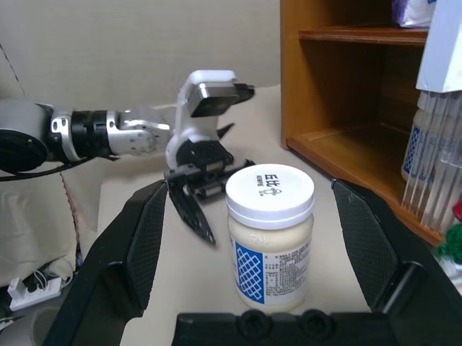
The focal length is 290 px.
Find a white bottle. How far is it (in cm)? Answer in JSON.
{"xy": [270, 197], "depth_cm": 17.3}
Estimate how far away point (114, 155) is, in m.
0.349
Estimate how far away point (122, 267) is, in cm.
6.8
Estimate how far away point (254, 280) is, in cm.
19.0
